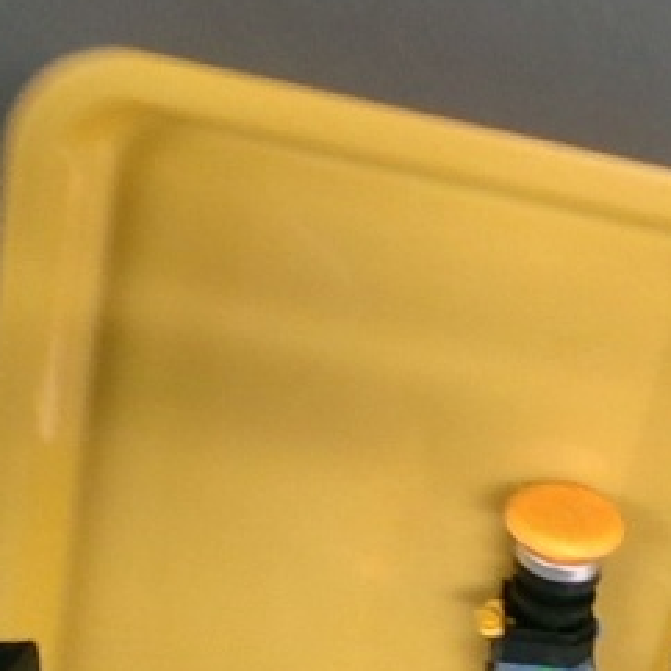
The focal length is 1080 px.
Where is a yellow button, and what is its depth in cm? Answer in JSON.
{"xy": [561, 519], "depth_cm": 34.6}
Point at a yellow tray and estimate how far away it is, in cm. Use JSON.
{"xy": [298, 323], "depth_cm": 35.5}
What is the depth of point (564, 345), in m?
0.35
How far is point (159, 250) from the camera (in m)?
0.35
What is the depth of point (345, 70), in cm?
33.1
